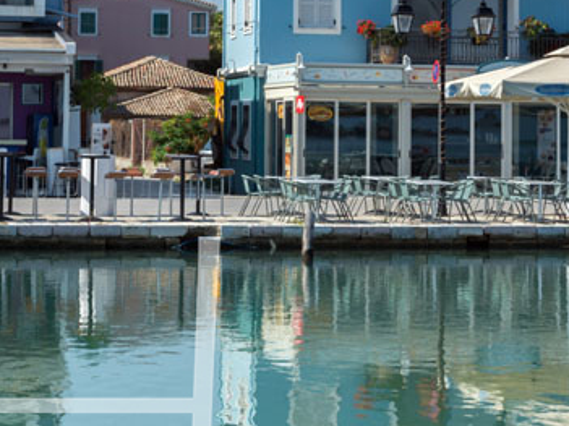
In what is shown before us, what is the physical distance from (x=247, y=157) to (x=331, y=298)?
1749 cm

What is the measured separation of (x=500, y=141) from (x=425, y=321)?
17.5m

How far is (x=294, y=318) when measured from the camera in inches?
669

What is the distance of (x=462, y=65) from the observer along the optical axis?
3442 centimetres

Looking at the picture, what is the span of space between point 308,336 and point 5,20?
19182 millimetres

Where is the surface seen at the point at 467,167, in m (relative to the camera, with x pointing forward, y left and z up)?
(33.57, -4.18, 1.04)

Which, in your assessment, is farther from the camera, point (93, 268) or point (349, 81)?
point (349, 81)

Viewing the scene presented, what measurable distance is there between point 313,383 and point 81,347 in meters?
2.79

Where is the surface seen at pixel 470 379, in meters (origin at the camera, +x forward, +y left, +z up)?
(13.21, -1.67, -1.50)

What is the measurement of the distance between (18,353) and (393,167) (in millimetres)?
19987

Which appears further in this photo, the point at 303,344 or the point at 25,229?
the point at 25,229

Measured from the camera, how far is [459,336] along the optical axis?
1576 centimetres

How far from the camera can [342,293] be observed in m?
19.2

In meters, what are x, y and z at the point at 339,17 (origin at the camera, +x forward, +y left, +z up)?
(34.95, -1.31, 4.68)

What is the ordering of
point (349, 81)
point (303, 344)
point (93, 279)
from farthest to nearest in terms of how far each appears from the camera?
point (349, 81)
point (93, 279)
point (303, 344)

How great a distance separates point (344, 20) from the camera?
115 ft

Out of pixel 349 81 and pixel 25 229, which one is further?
pixel 349 81

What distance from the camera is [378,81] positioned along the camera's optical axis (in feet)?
106

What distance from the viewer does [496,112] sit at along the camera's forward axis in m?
33.8

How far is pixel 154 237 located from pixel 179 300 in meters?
5.33

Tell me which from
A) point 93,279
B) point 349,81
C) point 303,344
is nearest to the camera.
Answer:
point 303,344

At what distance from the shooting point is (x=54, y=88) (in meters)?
32.2

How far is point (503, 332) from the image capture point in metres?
16.0
